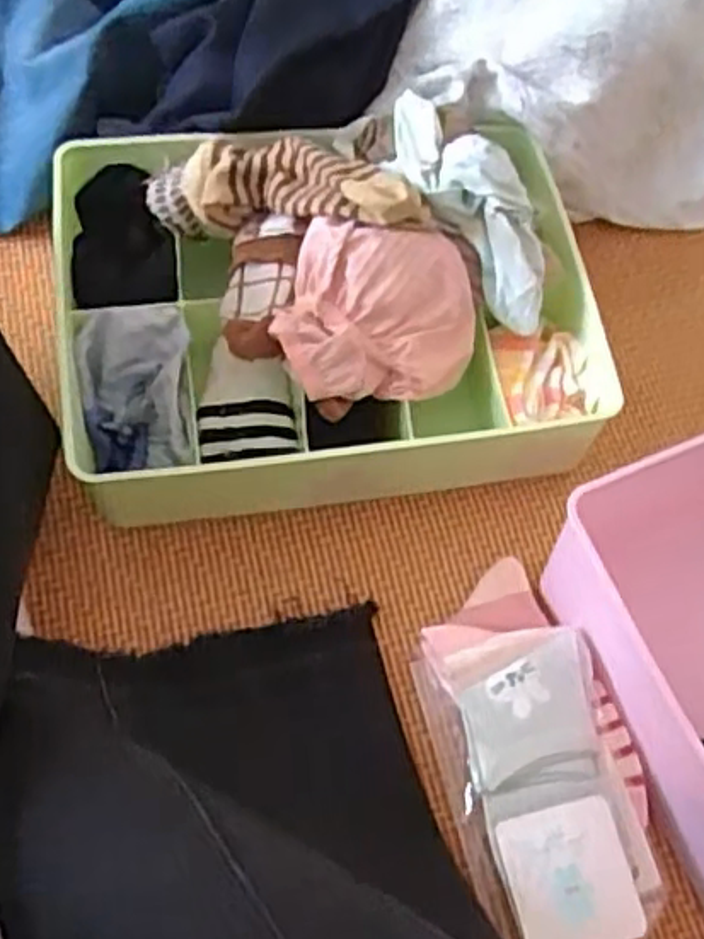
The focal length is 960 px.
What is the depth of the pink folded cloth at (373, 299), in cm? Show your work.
Edges: (270, 326), (477, 326)
Actual size ≈ 12.0 cm
Size in the image = 477 − 270 = 207 px
Depth = focal length × actual size ÷ size in the image = 960 × 12.0 ÷ 207 = 55.7 cm
